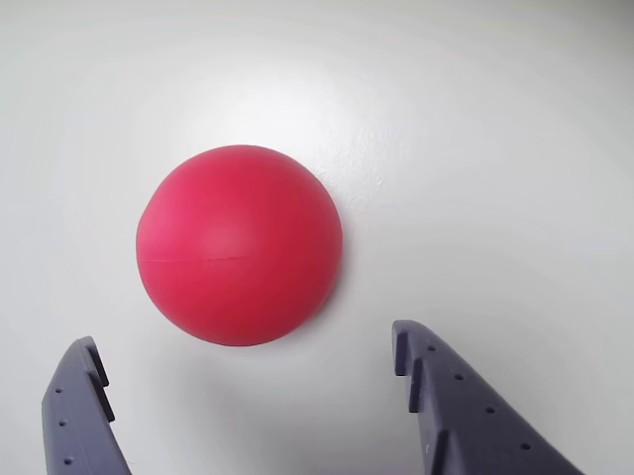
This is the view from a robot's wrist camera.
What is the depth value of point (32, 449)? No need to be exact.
179 millimetres

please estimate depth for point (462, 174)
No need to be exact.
182 millimetres

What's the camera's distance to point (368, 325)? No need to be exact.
181 millimetres

